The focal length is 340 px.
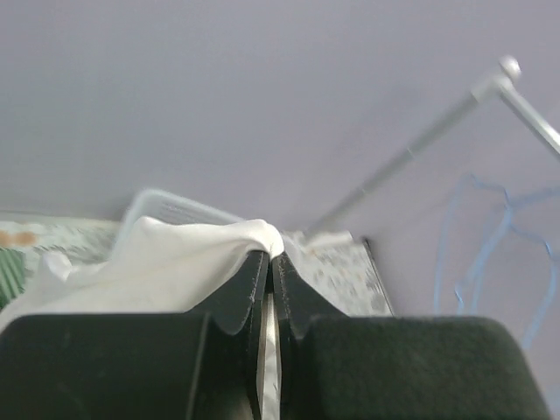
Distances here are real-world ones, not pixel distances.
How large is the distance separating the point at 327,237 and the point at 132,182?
20.58 inches

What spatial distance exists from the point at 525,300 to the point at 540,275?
0.061m

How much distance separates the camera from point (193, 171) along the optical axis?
646 millimetres

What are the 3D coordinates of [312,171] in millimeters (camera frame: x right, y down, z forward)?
(85, -89, 740)

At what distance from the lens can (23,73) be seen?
425 mm

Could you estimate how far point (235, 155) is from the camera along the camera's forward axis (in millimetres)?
639

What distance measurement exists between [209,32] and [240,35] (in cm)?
4.0

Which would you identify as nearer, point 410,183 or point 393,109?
point 393,109

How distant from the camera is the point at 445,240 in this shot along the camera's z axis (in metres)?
0.866

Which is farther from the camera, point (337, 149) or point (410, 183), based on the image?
point (410, 183)

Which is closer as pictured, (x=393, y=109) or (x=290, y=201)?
(x=393, y=109)

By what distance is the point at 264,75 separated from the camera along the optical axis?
1.677 ft

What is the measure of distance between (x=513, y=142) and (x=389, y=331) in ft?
2.976

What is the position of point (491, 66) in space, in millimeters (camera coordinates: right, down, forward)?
(384, -259, 597)

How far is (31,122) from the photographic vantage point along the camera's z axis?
1.583 feet

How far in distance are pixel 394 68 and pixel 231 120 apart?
0.915 feet

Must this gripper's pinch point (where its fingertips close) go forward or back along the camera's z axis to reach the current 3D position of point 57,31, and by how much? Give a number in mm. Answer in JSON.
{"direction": "forward", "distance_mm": 247}

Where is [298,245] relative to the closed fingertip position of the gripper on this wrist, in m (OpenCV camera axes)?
(0.065, 0.062, 0.706)

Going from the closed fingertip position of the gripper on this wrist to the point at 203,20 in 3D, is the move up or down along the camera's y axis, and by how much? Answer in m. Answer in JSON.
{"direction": "up", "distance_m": 0.259}

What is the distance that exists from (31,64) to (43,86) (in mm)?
31

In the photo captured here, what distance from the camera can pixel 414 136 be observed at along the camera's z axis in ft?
2.364

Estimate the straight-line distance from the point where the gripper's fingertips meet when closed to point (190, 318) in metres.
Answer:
0.117

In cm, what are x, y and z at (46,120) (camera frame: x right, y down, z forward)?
(-32.4, -13.3, 48.6)

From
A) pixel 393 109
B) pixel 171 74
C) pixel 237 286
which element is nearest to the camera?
pixel 237 286

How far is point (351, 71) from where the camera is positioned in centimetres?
54.2

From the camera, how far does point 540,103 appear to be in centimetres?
72.2

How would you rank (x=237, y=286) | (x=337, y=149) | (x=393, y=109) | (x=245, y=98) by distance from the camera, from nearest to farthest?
(x=237, y=286) → (x=245, y=98) → (x=393, y=109) → (x=337, y=149)
